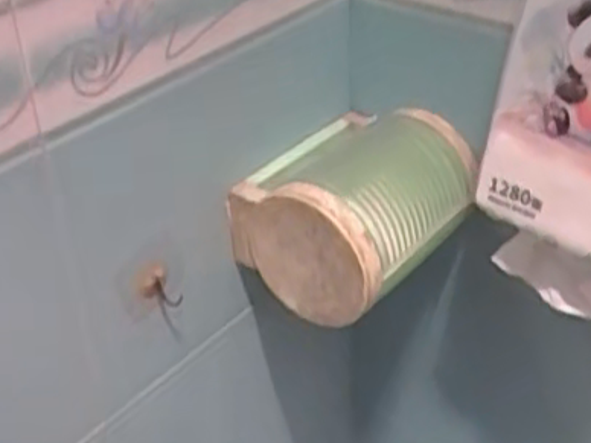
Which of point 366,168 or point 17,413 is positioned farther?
point 366,168

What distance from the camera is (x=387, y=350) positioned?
3.100ft

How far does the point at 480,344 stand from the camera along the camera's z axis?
0.90m

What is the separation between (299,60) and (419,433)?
46.5 cm

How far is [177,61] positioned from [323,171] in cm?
18.0

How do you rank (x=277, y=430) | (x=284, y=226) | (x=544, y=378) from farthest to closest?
(x=277, y=430) > (x=544, y=378) > (x=284, y=226)

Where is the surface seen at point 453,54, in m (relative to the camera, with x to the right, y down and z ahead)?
(0.188, -0.200, 1.052)

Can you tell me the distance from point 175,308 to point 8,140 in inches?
8.69

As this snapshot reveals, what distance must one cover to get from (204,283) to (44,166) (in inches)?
9.75

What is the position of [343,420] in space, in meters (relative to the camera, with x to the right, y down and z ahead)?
(0.055, 0.228, 1.025)

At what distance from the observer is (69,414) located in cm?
66.3

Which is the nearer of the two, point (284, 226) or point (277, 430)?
point (284, 226)

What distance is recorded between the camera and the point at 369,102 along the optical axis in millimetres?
1063

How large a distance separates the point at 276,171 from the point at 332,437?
0.40 meters

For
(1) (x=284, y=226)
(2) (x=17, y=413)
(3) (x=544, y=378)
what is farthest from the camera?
(3) (x=544, y=378)

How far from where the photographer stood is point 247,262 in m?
0.79

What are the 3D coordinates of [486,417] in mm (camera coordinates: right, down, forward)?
(210, 217, 976)

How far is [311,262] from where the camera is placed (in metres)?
0.73

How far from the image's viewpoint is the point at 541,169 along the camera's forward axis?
646mm

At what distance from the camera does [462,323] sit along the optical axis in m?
0.89

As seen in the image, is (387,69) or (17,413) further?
(387,69)

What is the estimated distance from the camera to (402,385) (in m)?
0.98

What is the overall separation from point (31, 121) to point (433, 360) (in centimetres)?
52.7
